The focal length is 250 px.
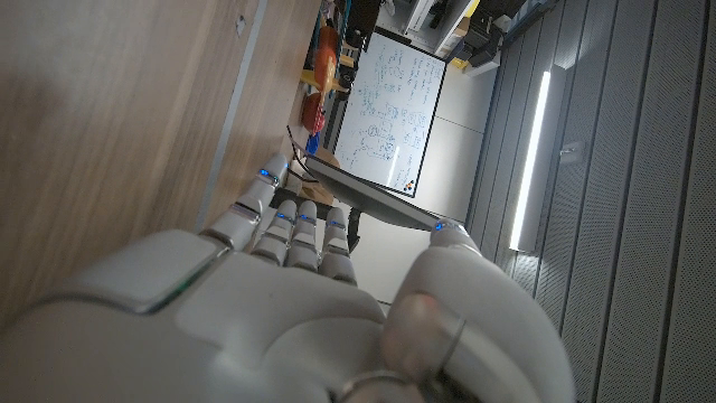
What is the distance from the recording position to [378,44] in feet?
6.824

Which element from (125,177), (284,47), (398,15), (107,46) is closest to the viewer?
(107,46)

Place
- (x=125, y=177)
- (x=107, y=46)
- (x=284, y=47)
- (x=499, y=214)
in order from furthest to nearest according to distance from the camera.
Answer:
1. (x=499, y=214)
2. (x=284, y=47)
3. (x=125, y=177)
4. (x=107, y=46)

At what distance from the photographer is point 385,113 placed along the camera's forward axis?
209.0cm

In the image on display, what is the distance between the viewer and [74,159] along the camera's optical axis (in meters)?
0.111

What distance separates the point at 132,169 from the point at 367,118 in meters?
2.060

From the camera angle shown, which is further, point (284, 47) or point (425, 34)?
point (425, 34)

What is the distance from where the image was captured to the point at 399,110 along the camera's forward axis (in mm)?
2103

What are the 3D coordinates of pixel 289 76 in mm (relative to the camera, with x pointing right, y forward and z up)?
(-111, 430, 210)

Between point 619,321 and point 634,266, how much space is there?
9.49 inches

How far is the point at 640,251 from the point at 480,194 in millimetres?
1231

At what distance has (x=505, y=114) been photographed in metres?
2.267

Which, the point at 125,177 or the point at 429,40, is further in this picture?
the point at 429,40

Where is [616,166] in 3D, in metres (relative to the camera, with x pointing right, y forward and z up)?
(1.379, 1.297, 0.200)

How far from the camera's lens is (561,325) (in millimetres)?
1364

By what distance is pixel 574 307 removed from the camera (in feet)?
4.334

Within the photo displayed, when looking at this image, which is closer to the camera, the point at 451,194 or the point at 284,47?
the point at 284,47

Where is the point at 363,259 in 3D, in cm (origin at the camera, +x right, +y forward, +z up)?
(9.0, 224.6, -43.2)

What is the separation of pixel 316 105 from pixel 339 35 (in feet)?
0.731

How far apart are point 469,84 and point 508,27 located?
52.3cm

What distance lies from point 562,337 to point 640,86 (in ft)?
4.178

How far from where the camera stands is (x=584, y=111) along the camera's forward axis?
5.053ft

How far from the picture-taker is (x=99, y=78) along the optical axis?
0.370 ft
